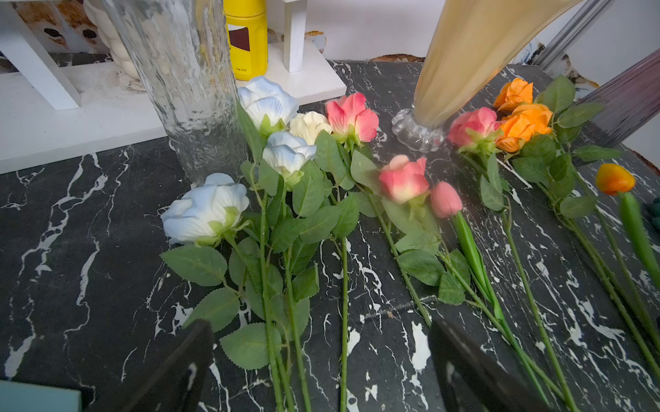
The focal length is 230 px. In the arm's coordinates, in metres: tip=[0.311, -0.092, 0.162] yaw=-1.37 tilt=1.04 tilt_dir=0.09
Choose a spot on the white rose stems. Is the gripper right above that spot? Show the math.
White rose stems: pixel (285, 321)
Spot straight below the gripper: (294, 345)
Error right in the picture ≈ -0.010 m
Error up in the picture ≈ 0.020 m
Picture right, in the arm's axes = (cos(yaw), sin(yaw)) = (cos(-1.37), sin(-1.37)) = (0.199, -0.980)
Picture up, in the arm's axes = (-sin(yaw), cos(yaw)) = (0.980, 0.199)
Move = error right × picture right + error up × picture up = -0.010 × (0.199, -0.980) + 0.020 × (0.980, 0.199) = (0.018, 0.014) m
New position = tip + move = (0.311, -0.092) + (0.018, 0.014) = (0.329, -0.078) m
Length of the move = √(0.018² + 0.014²) = 0.023 m
Lined up (within 0.02 m)? 0.023 ≥ 0.02, so no
